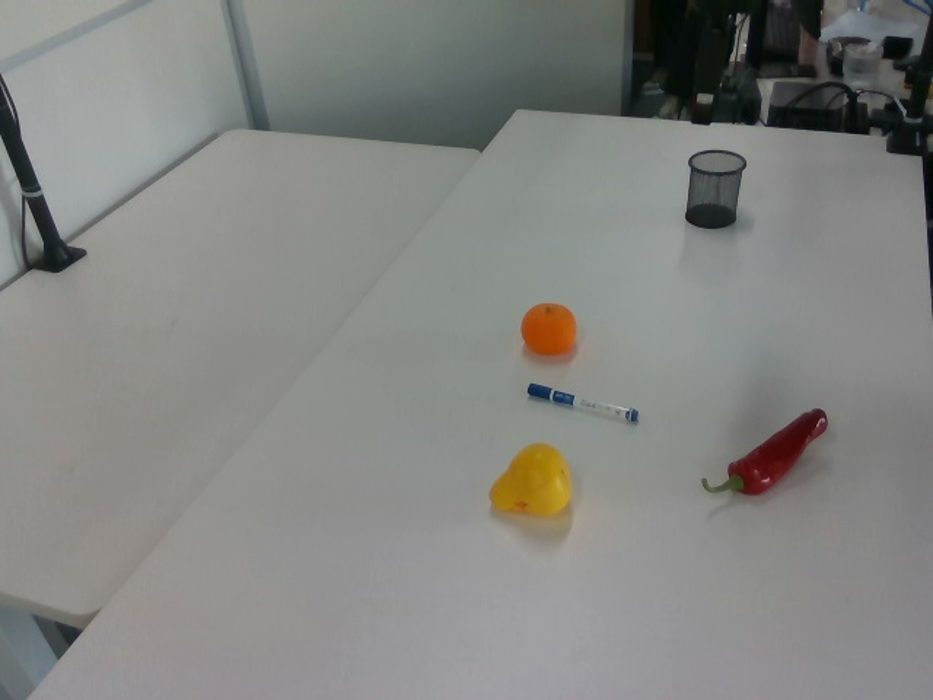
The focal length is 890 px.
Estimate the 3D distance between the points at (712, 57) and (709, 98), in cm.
4.9
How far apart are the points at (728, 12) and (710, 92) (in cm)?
8.1
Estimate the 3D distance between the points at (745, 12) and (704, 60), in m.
0.068
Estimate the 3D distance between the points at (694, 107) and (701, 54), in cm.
6.6
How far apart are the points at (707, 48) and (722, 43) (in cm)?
1.5
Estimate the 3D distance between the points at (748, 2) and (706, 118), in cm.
12.2
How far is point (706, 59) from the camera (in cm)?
92.1
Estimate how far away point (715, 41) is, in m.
0.912
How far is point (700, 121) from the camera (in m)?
0.979
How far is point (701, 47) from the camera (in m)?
0.918
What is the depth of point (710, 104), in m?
0.965
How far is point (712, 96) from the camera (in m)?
0.961
